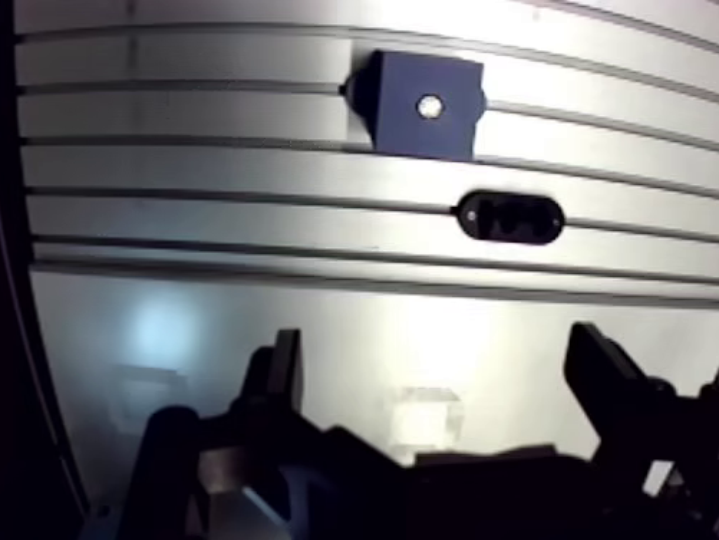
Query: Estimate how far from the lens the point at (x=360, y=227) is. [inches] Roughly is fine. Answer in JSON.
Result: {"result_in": 20}
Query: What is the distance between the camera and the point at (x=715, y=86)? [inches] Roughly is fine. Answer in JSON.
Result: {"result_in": 18}
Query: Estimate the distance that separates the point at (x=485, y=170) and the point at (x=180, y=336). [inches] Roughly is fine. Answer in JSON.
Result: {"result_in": 13}
